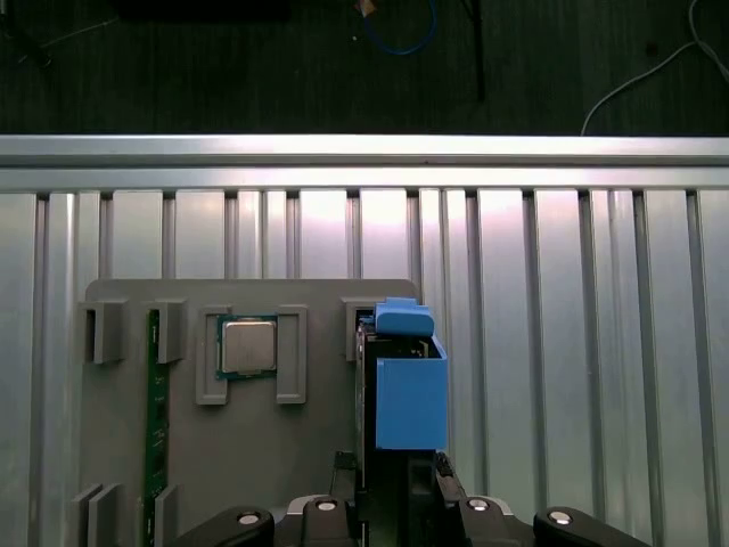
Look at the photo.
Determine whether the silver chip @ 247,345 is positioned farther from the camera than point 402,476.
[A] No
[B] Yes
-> B
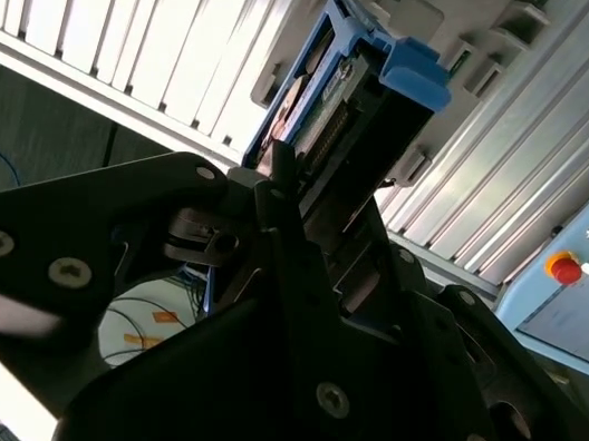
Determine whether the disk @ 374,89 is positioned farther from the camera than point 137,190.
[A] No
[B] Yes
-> B
